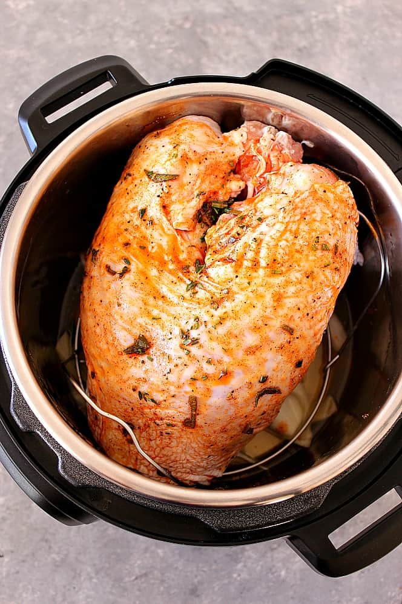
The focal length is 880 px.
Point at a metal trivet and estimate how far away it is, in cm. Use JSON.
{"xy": [311, 415], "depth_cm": 59.8}
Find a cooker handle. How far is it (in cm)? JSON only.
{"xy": [74, 91], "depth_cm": 54.5}
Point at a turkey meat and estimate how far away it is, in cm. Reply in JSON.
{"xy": [210, 291], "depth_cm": 50.3}
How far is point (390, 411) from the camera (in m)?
0.505
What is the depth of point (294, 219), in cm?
51.0
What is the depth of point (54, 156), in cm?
52.5
